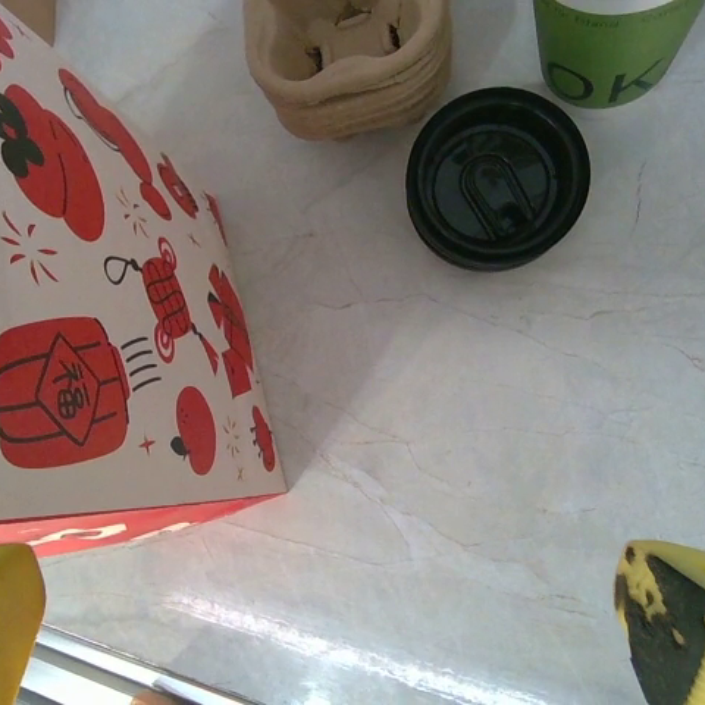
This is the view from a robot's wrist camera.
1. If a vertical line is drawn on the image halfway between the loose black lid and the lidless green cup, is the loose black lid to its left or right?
left
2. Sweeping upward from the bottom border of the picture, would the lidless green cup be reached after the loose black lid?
yes
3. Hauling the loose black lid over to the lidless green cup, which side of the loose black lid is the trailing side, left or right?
left
